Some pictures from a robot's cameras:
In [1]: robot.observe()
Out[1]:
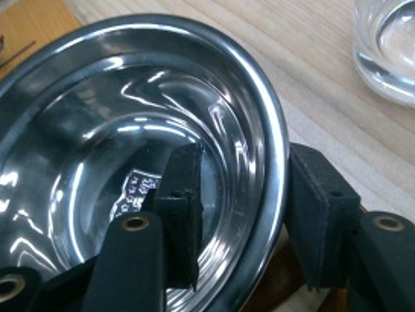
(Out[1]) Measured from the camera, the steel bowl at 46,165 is 0.139 m away.
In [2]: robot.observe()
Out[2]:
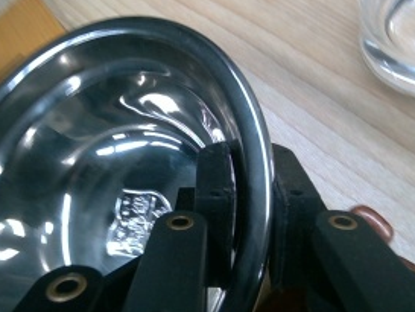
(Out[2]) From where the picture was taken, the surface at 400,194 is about 0.114 m away.
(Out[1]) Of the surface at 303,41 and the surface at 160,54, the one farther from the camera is the surface at 303,41.
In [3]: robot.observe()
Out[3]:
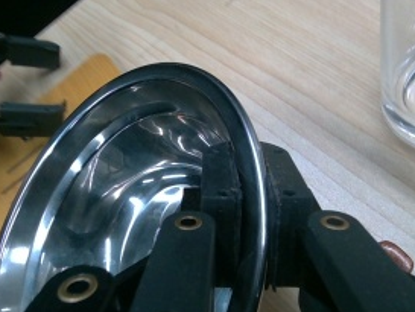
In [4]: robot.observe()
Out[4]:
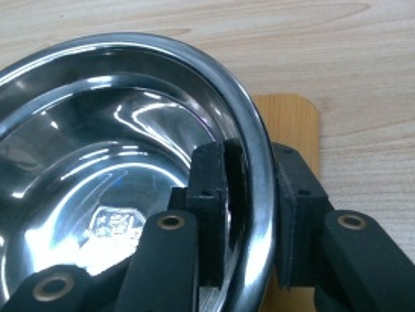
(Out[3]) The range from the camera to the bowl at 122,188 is 0.153 m.
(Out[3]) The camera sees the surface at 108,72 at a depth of 0.256 m.
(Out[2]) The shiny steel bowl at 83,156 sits 0.137 m from the camera.
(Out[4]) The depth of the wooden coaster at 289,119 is 0.145 m.
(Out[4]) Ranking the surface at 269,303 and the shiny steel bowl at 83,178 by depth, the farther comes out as the shiny steel bowl at 83,178.
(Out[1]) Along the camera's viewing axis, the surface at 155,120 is 0.147 m out.
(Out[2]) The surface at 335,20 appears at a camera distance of 0.146 m.
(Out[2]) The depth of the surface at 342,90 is 0.134 m.
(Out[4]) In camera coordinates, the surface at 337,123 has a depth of 0.141 m.
